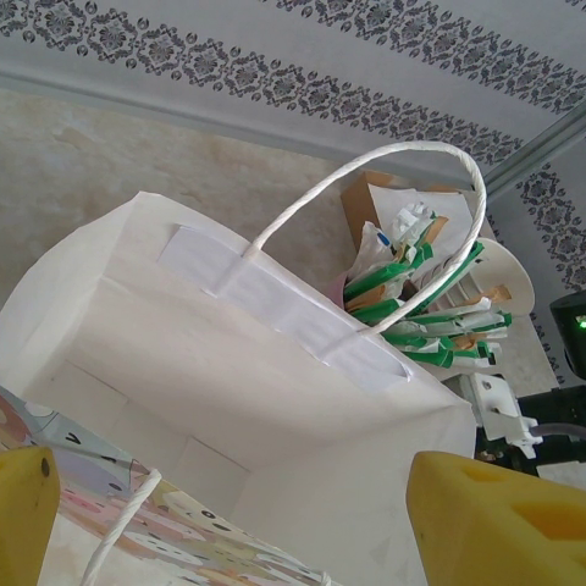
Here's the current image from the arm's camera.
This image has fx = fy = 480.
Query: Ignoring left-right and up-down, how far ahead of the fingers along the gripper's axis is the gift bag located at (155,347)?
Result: Roughly 23.2 cm.
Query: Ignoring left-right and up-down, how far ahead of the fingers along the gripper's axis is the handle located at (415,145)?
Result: Roughly 17.0 cm.
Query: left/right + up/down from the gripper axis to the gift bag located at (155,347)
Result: It's 5.7 cm left and 11.6 cm down.
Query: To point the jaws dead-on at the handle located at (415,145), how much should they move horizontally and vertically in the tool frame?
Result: It's 8.7 cm right and 3.7 cm up in the gripper's frame.
